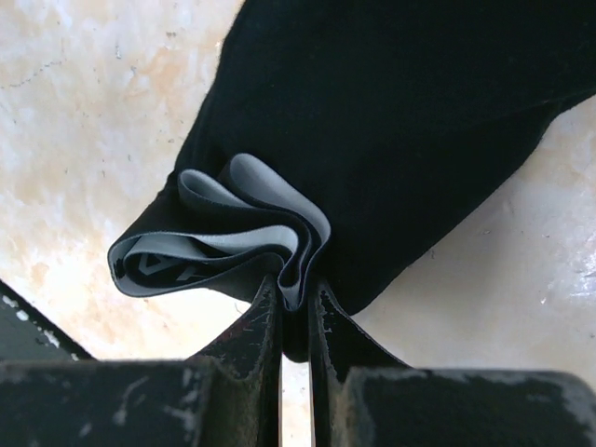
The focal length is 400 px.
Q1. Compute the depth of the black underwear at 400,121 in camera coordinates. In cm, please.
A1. I'd say 11.7 cm.

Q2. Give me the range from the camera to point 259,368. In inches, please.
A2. About 2.7 in from the camera.

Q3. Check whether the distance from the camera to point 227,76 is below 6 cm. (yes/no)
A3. No.

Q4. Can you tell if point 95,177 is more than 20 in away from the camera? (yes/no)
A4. No.

